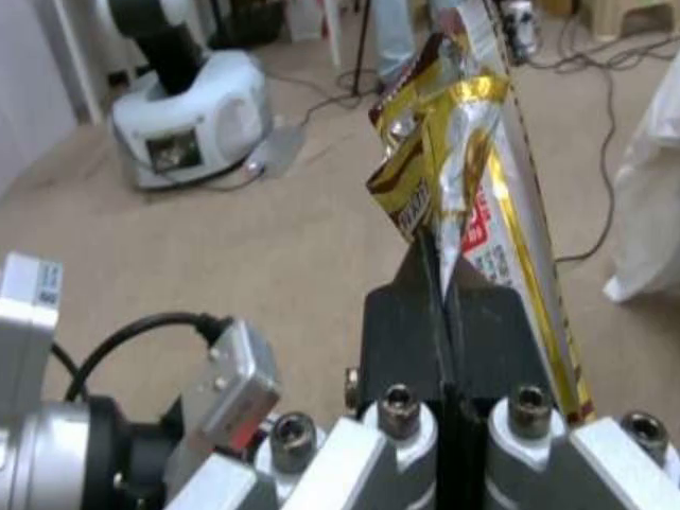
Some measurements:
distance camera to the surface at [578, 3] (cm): 219.8
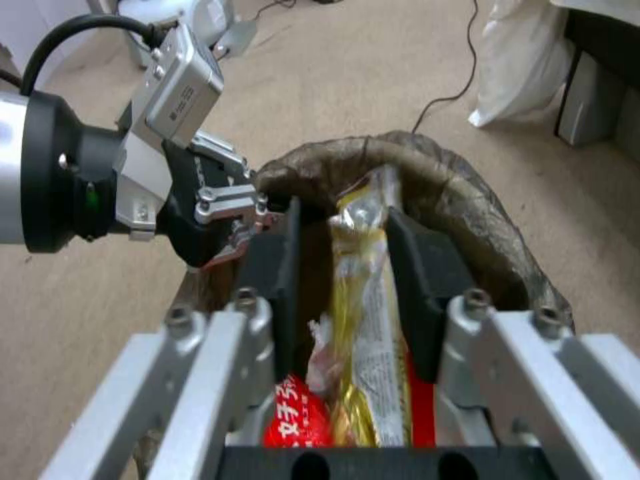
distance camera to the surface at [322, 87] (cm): 119.3
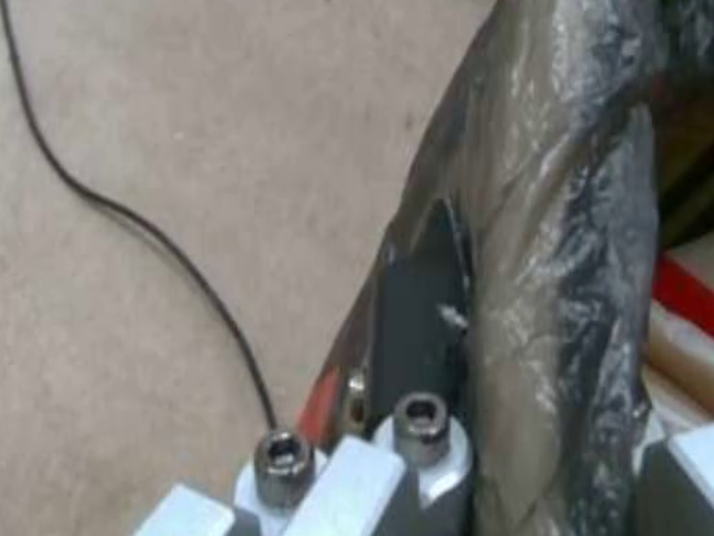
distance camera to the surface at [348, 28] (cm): 70.1
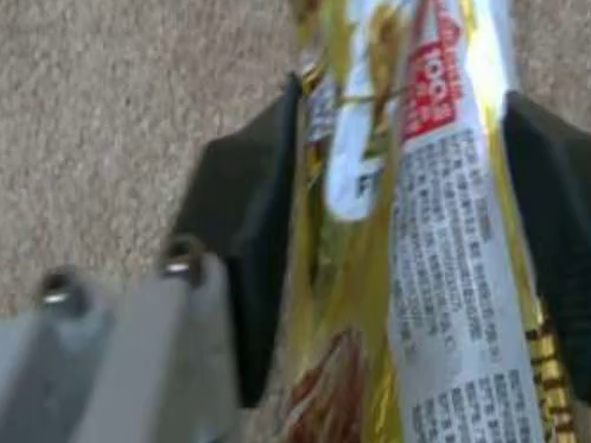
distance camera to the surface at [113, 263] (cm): 15.2
